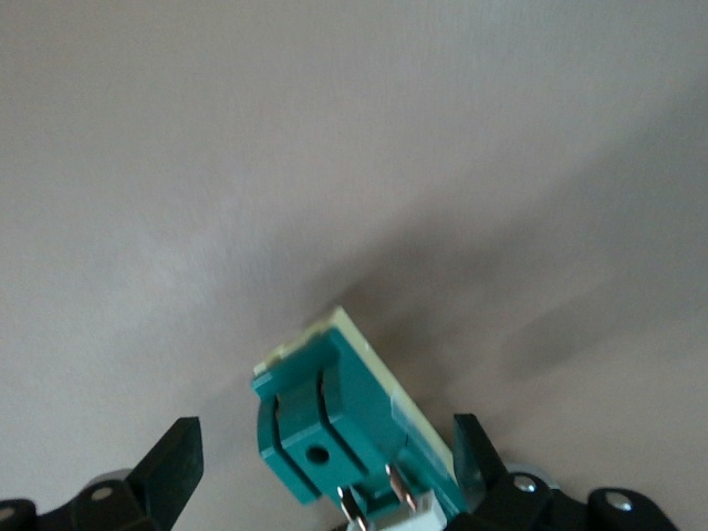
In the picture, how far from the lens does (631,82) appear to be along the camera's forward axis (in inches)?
5.55

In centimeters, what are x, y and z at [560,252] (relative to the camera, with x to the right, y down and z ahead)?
(7.7, -0.5, 16.0)

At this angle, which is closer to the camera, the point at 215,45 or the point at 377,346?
the point at 215,45

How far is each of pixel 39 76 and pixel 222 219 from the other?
9.3 centimetres

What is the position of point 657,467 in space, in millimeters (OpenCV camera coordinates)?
(128, 85, 180)

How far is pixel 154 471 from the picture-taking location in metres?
0.11

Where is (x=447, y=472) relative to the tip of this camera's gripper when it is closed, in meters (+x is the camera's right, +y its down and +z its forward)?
(0.048, 0.025, 0.012)

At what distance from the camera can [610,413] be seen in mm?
176

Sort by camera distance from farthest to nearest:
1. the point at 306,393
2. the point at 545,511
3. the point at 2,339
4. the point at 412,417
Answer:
the point at 2,339
the point at 412,417
the point at 306,393
the point at 545,511

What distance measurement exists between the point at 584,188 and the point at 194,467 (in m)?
0.17

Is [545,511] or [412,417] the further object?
[412,417]

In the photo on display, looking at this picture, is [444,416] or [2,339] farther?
[2,339]

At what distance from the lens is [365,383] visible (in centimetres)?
16.2

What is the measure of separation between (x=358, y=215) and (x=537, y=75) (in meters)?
0.08

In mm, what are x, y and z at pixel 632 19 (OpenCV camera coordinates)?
(88, -79, 136)

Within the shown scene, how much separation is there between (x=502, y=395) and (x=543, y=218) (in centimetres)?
7.7

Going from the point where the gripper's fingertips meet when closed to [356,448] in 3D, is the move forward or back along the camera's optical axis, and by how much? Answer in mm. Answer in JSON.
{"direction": "back", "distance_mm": 18}

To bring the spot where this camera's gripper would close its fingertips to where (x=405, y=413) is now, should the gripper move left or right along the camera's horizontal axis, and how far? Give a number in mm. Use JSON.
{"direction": "right", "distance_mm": 31}

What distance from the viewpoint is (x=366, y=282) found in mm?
176

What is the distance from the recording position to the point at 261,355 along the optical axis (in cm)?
19.4

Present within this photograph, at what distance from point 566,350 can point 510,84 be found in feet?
0.34

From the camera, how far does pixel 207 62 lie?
16.0 cm

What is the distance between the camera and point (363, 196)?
16.6cm

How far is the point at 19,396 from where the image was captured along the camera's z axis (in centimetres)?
22.4

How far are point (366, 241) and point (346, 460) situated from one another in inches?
3.18

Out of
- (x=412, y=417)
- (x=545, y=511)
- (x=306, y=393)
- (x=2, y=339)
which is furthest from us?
(x=2, y=339)

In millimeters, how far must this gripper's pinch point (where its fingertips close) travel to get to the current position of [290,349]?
33
